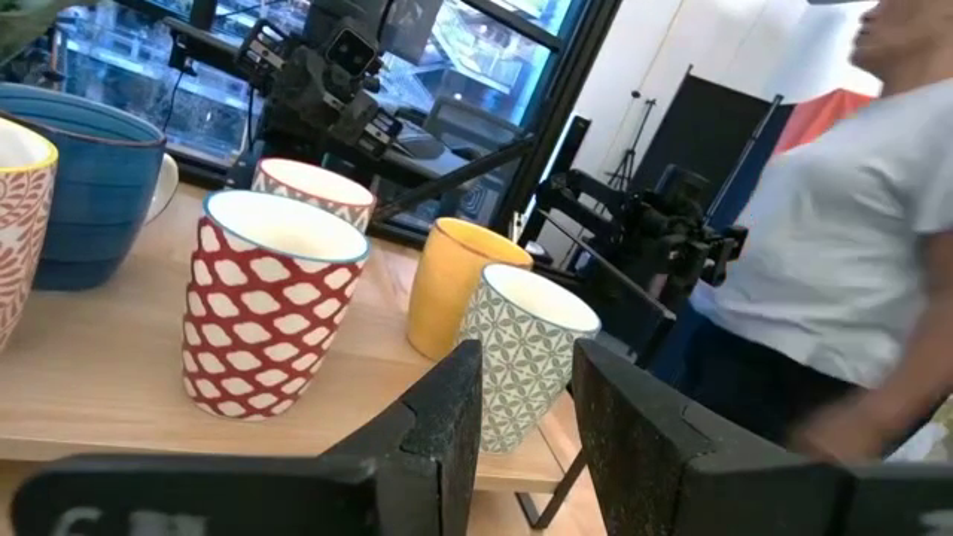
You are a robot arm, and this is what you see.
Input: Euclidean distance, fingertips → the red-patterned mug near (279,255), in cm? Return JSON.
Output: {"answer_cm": 14.6}
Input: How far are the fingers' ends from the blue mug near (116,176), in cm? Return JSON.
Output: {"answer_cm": 28.4}
